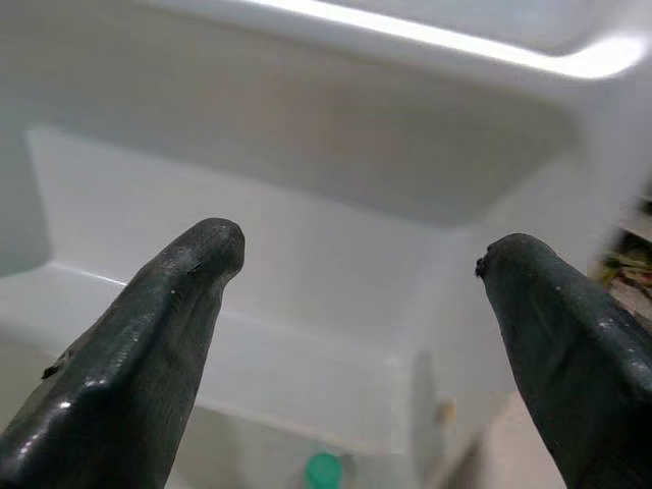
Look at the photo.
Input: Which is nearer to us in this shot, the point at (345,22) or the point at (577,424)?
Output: That would be the point at (577,424).
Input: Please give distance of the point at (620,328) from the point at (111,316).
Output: Roughly 3.1 inches in a straight line.
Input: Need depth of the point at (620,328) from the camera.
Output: 2.5 inches or so.
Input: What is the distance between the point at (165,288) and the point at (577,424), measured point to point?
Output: approx 2.8 inches
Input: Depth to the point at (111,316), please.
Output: That's 2.5 inches.
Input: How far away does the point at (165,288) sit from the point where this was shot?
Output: Depth: 2.7 inches.
